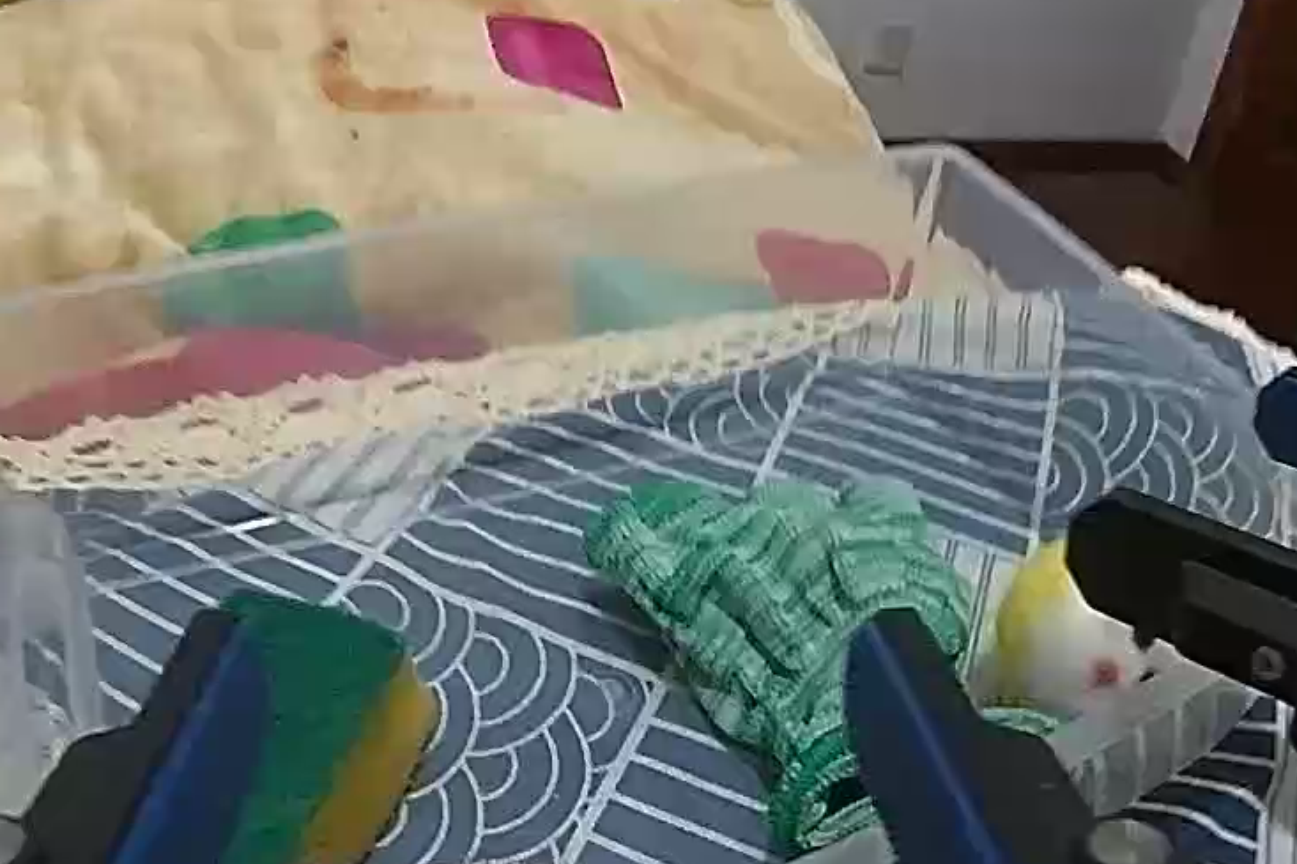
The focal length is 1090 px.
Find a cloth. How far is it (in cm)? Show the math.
Location: (759, 586)
Edge pixels: (695, 691), (930, 535)
Size in the image = sqrt((930 - 695)^2 + (691 - 535)^2) = 282 px
Physical size: about 5.7 cm
Depth = focal length * physical size / size in the image = 1090 * 5.7 / 282 = 22.0 cm
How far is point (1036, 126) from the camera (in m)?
2.038
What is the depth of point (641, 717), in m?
0.215
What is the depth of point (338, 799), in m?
0.169
